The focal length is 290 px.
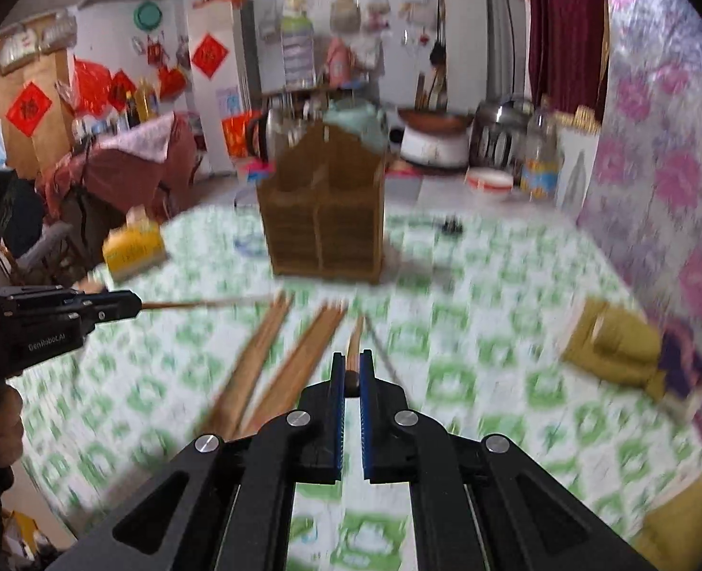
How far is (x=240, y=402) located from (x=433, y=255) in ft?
1.059

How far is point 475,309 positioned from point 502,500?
288 mm

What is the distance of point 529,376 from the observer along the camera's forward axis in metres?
0.229

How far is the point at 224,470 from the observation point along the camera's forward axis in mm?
63

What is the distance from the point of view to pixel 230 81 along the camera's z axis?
1.851m

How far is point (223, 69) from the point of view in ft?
5.824

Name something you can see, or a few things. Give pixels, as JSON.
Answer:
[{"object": "olive cloth", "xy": [610, 339]}]

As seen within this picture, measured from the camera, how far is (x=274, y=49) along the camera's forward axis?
187.3 centimetres

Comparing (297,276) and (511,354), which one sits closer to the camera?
(511,354)

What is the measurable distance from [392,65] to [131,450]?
101.29 inches

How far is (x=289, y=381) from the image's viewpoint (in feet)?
0.806

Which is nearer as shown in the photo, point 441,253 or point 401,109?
point 441,253

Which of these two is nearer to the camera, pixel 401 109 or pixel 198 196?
pixel 401 109

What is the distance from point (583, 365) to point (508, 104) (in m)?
0.873

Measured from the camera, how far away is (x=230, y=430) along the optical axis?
0.201m

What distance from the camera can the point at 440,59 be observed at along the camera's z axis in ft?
5.436

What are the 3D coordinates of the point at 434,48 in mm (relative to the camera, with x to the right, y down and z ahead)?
(637, -1815, 1634)

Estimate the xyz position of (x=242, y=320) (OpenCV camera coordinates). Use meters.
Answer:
(-0.124, 0.040, 0.318)
